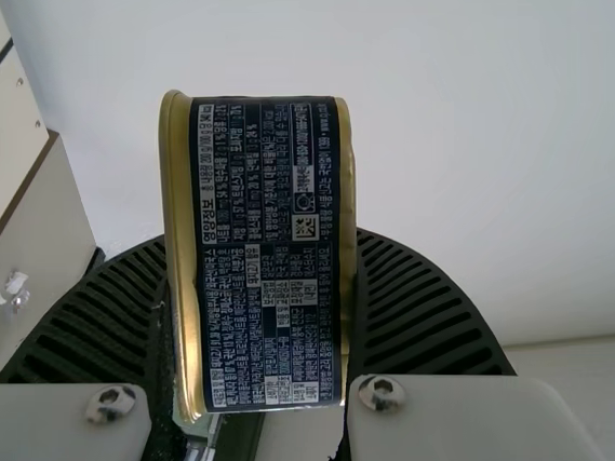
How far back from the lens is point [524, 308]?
143.5 centimetres
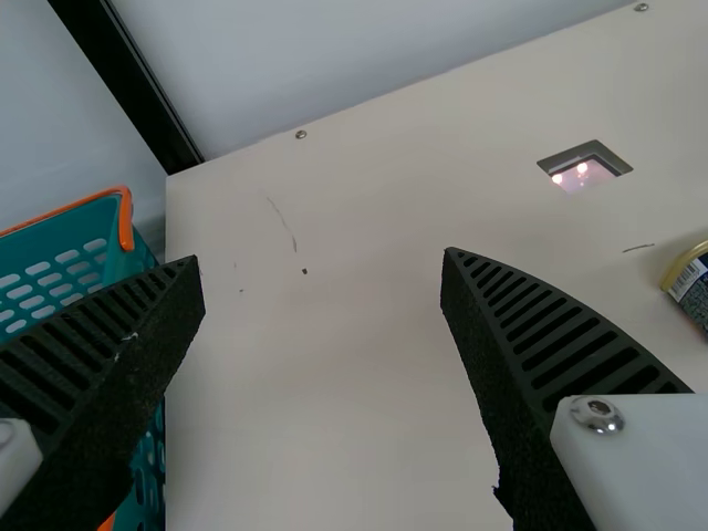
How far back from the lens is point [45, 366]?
8.2 centimetres
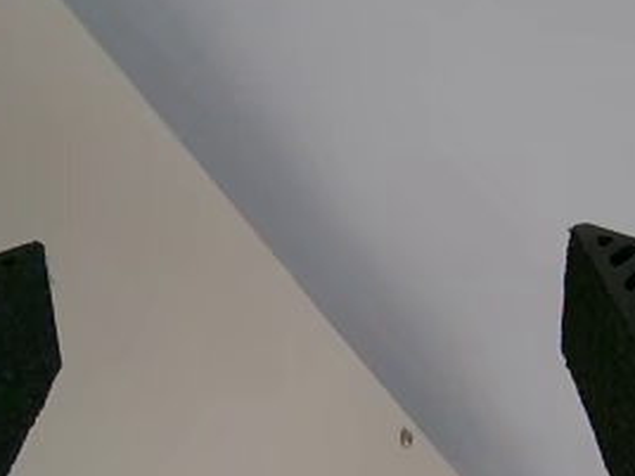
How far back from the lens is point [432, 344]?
69.5 centimetres
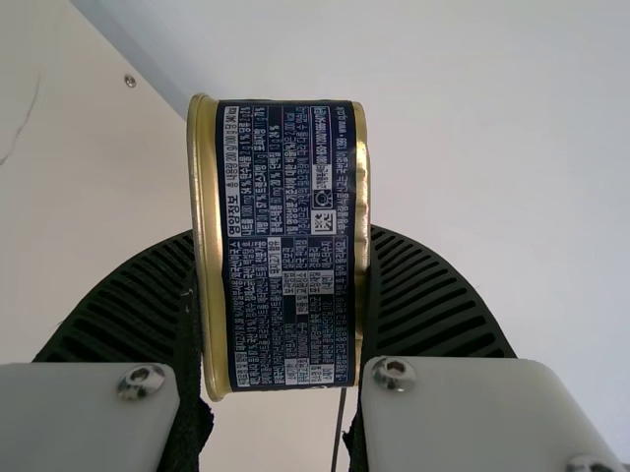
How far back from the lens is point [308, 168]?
10.2 centimetres
